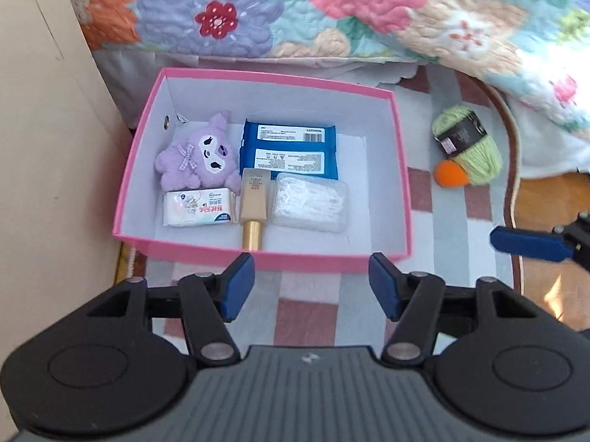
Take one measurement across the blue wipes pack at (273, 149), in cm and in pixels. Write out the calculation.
True size ≈ 12.1 cm
Opposite edges: (240, 148), (335, 153)
Size in the image = √((335 − 240)² + (153 − 148)²) = 95 px
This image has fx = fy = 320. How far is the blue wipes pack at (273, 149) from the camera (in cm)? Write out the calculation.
Depth = focal length × true size / size in the image = 320 × 12.1 / 95 = 40.8 cm
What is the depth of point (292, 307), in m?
0.34
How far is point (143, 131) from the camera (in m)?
0.29
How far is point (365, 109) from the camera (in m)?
0.39
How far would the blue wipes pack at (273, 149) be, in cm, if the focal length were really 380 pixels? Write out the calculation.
Depth = focal length × true size / size in the image = 380 × 12.1 / 95 = 48.4 cm
